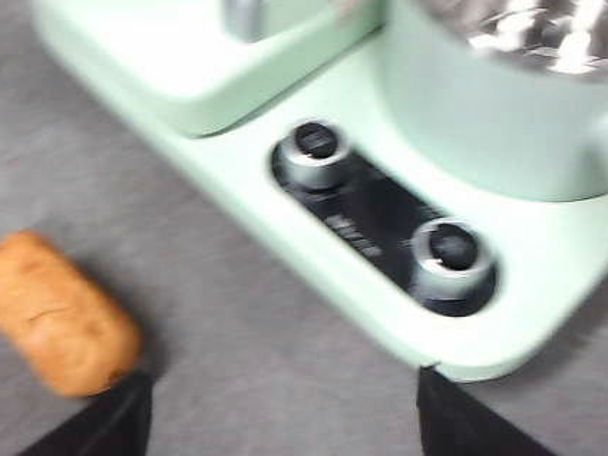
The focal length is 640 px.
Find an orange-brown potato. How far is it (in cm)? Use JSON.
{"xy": [53, 310], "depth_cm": 29.6}
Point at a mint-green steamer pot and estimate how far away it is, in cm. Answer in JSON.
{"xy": [529, 66], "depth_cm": 26.4}
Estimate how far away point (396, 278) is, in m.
0.295
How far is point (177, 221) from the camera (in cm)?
38.3
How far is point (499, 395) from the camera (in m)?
0.324
